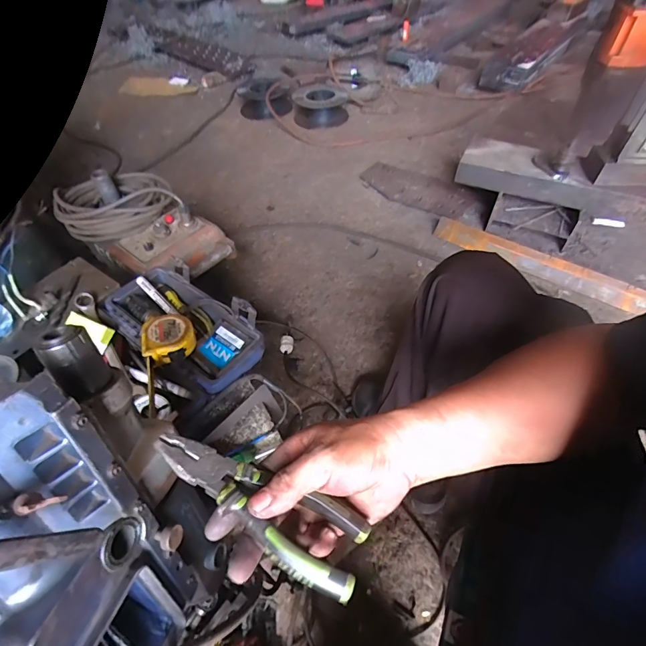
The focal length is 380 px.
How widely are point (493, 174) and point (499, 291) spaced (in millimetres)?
851

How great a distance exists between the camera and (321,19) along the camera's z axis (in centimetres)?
230.6

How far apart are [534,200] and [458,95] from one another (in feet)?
2.697

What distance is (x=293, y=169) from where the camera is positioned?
149.4cm

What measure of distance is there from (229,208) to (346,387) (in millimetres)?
812

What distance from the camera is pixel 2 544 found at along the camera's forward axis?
20.9 cm

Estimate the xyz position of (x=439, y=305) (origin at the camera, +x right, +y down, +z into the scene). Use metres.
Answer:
(0.141, -0.021, 0.463)

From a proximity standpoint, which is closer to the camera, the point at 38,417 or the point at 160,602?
the point at 38,417

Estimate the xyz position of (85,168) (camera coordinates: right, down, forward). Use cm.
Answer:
(-94.7, -61.4, 152.4)

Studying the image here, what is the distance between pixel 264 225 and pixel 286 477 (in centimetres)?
111.9

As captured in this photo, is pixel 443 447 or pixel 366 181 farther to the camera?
pixel 366 181

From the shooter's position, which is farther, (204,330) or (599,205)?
(599,205)

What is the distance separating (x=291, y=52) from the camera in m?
2.149

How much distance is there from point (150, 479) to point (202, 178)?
4.372ft

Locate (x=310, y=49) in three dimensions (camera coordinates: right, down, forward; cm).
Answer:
(-7.1, -157.7, 220.2)

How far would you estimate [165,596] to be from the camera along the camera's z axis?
1.060 feet

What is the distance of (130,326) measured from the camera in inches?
23.68

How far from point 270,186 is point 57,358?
1218mm

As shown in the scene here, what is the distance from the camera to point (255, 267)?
1193 millimetres

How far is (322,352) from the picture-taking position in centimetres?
99.8

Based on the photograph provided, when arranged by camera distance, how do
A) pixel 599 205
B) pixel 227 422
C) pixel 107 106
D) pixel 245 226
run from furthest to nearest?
pixel 107 106, pixel 245 226, pixel 599 205, pixel 227 422

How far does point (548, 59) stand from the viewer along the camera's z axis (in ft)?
5.290

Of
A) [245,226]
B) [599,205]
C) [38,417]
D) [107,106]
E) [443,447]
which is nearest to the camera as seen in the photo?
[38,417]
